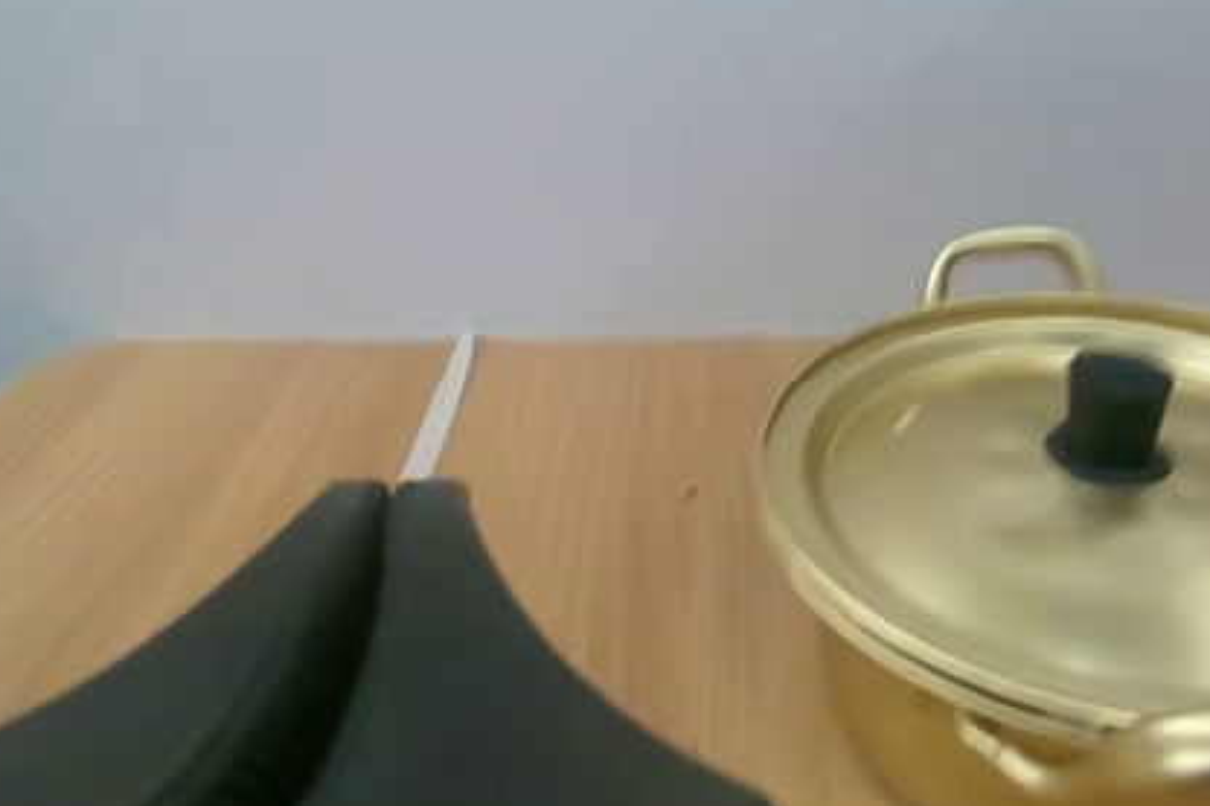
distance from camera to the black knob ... 262 millimeters.
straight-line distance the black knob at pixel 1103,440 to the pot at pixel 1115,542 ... 26 millimeters.
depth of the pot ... 247 millimeters.
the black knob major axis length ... 31 millimeters.
